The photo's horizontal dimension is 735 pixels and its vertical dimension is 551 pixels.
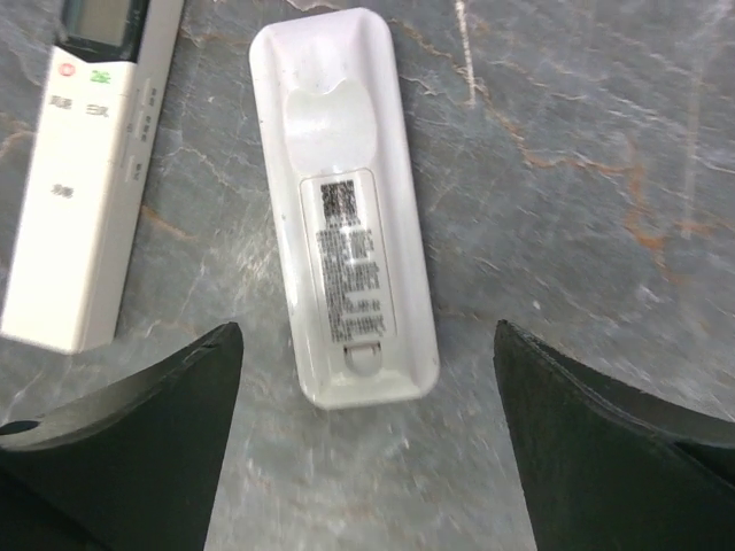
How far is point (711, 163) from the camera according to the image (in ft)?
0.563

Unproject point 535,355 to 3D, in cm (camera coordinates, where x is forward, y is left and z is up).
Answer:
(11.3, -3.8, -1.8)

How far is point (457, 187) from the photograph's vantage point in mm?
179

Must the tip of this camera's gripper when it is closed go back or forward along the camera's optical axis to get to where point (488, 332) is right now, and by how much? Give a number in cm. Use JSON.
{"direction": "forward", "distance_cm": 3.2}

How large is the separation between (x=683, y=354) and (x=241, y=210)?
0.169m

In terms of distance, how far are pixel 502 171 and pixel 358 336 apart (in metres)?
0.078

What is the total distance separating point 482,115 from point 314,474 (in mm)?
148

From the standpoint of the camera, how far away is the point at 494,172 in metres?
0.178

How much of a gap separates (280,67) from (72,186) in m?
0.079

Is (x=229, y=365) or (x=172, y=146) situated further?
(x=172, y=146)

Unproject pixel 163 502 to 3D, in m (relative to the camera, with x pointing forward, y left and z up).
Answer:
(0.094, 0.039, -0.043)

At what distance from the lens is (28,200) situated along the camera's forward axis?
166 millimetres

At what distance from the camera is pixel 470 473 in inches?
7.26

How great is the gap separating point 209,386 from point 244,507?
3.82 inches

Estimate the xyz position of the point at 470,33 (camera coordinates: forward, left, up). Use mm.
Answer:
(176, -37, 86)

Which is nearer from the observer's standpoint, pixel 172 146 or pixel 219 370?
pixel 219 370

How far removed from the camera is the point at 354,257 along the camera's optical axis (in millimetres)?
162

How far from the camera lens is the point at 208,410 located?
0.389ft

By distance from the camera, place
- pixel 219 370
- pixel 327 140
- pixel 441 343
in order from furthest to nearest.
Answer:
pixel 441 343, pixel 327 140, pixel 219 370

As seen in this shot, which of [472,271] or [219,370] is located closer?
[219,370]

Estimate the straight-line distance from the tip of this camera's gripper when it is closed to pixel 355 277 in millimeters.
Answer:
22

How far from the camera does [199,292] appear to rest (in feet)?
0.619

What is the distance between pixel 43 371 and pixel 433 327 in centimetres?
15.4

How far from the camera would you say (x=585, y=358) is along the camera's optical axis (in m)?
0.179

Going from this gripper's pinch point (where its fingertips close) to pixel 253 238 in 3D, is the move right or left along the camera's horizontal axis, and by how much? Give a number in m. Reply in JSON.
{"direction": "left", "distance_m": 0.043}

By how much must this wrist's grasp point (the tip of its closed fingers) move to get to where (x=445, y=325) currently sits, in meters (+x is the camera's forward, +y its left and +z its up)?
(0.033, -0.029, -0.001)

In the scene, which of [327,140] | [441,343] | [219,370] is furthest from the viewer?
[441,343]
